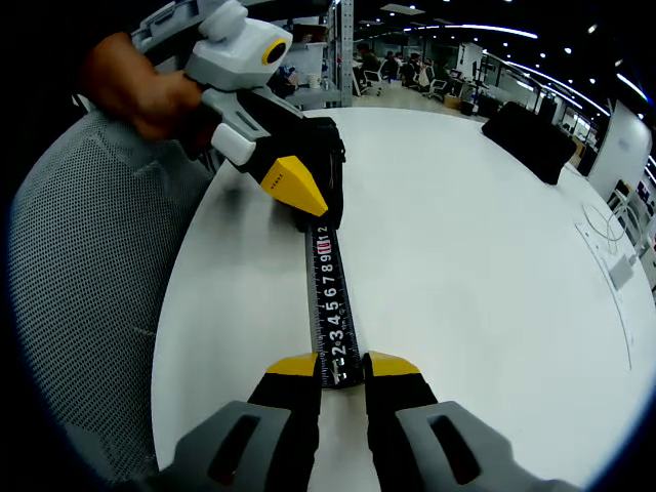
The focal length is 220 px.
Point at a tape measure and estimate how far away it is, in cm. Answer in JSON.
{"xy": [333, 332], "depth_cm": 12.4}
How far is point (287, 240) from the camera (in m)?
0.187
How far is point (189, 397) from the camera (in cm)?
10.1
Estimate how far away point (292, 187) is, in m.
0.142
